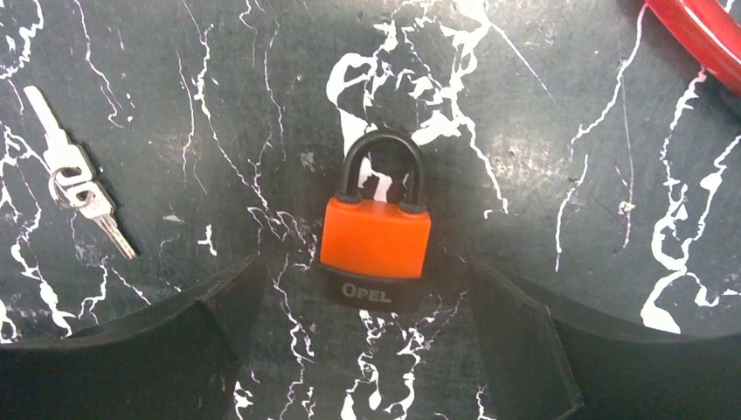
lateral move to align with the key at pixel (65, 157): left 128 mm
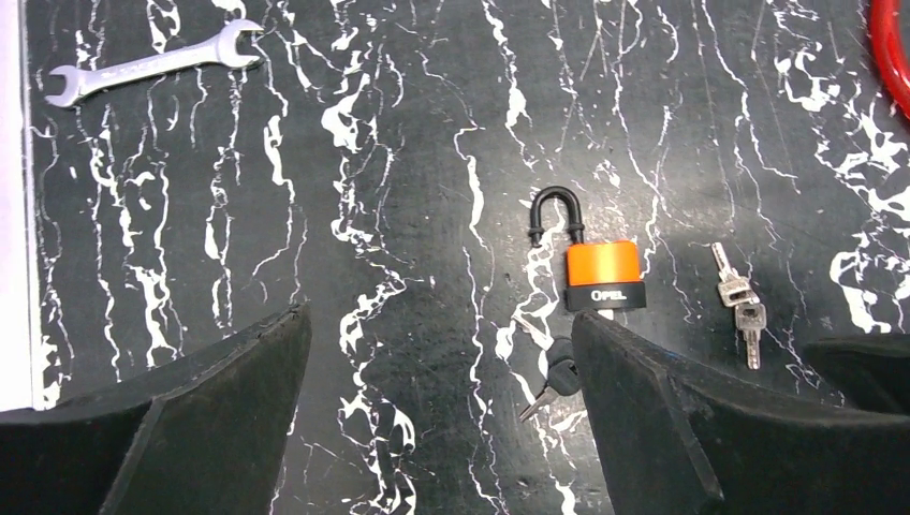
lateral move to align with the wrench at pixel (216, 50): left 172 mm
